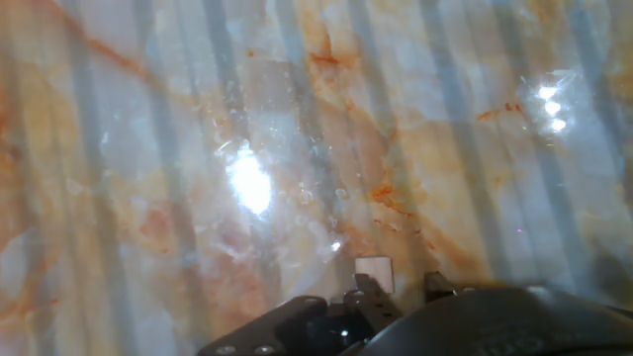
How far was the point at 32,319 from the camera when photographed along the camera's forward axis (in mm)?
266

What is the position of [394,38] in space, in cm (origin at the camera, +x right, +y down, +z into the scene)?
(4.6, -9.1, 28.8)

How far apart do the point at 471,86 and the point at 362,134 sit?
2.98 inches

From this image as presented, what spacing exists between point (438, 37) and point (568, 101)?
90 mm

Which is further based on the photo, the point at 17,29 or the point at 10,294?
the point at 17,29

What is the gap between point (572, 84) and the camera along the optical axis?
0.929 ft

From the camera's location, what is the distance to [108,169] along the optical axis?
0.277 m

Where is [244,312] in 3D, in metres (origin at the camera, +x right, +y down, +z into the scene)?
(-0.046, 0.079, 0.266)

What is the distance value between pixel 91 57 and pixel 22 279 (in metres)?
0.143

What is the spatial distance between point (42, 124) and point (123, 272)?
0.107m

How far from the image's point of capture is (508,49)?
28.6cm

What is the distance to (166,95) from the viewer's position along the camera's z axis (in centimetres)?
28.3

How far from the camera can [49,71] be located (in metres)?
0.285

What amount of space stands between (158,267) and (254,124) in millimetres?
105

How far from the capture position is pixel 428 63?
0.936 ft

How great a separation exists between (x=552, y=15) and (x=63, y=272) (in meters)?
0.344

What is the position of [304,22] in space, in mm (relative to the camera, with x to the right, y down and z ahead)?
(-12, -102, 289)

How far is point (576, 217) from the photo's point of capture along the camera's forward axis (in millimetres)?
272

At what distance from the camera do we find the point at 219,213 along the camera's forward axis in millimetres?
274
